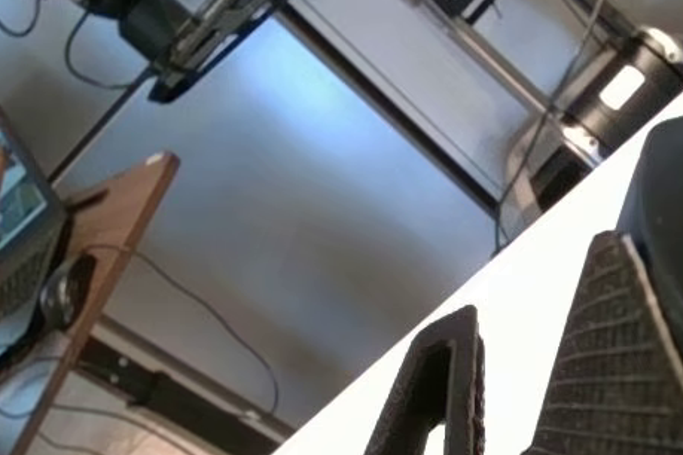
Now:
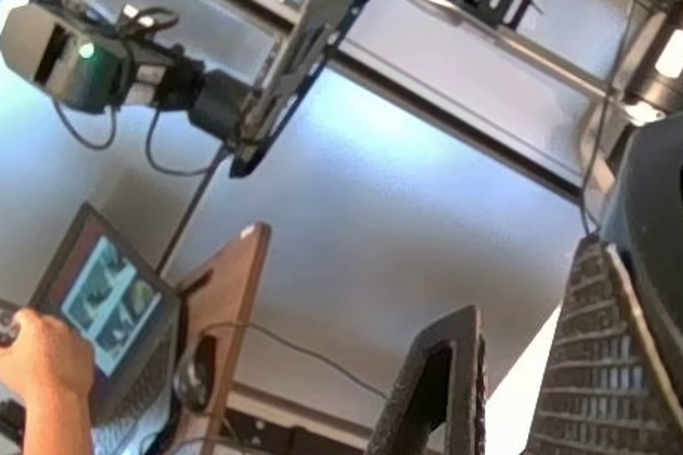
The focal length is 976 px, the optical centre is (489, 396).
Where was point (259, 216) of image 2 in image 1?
[170, 147]
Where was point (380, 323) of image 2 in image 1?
[272, 288]
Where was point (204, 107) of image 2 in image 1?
[137, 21]
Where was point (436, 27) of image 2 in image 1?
[393, 4]
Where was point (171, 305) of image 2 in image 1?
[56, 217]
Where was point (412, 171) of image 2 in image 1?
[336, 144]
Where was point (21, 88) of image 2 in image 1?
out of view
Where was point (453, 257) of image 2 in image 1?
[358, 240]
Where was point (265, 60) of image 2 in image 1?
out of view
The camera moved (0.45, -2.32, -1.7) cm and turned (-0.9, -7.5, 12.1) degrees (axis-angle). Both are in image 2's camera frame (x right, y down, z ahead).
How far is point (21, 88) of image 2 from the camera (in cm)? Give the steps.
In image 1: out of view, so can't triangulate
Estimated depth ≈ 141.0 cm
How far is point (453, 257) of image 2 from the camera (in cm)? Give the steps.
In image 1: (358, 240)
Lens distortion: small
Without the rotation = (358, 240) rotated by (0.9, 7.5, -12.1) degrees = (454, 243)
Shift in y = 243 - 257 = -14 px
Pixels from centre = 243 - 396 = -153 px
Depth = (focal length × move down - pixels from centre × move ahead) / shift = (976 × (-2.32) - (-153) × (-1.7)) / (-14) = (-2264.32 - 260.1) / (-14) = -2524.42 / (-14) = 180.3 cm
